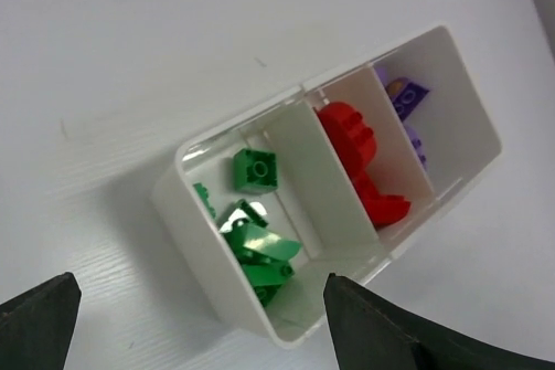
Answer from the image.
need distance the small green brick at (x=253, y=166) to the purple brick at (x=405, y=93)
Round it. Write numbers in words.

nineteen centimetres

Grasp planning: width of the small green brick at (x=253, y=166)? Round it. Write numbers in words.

four centimetres

